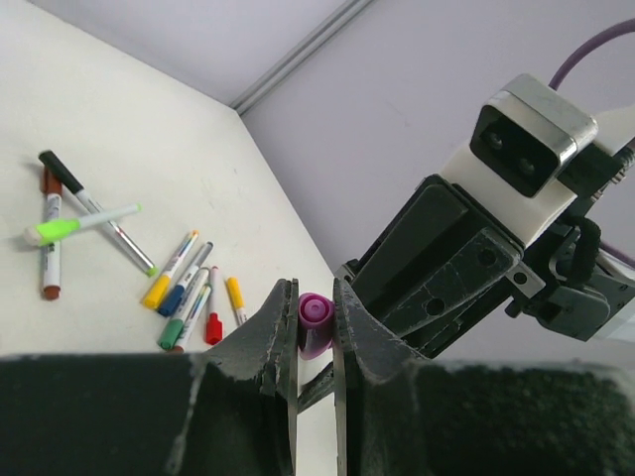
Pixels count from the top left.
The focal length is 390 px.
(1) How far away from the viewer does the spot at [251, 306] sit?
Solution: 494 millimetres
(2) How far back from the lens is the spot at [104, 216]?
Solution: 342 millimetres
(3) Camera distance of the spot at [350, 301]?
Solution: 115 millimetres
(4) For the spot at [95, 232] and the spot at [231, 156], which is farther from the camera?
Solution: the spot at [231, 156]
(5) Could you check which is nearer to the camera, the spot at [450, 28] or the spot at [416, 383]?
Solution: the spot at [416, 383]
